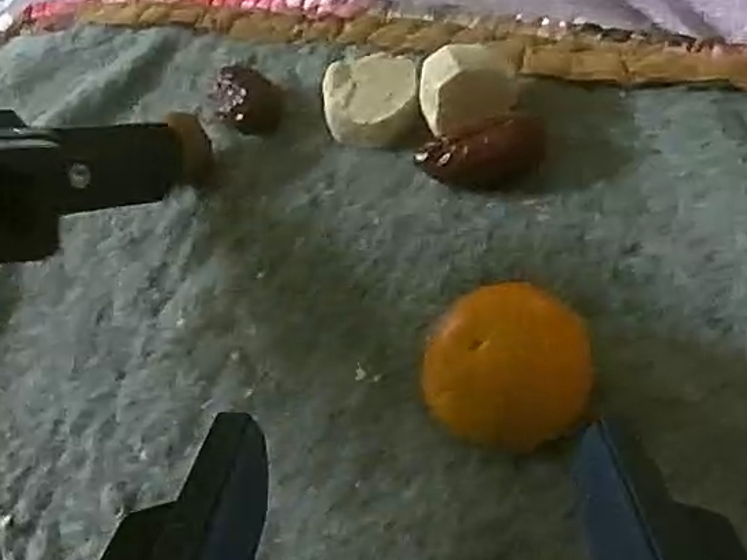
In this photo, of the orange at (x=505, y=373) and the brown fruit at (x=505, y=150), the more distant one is the brown fruit.
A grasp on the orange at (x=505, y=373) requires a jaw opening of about 3.3 cm.
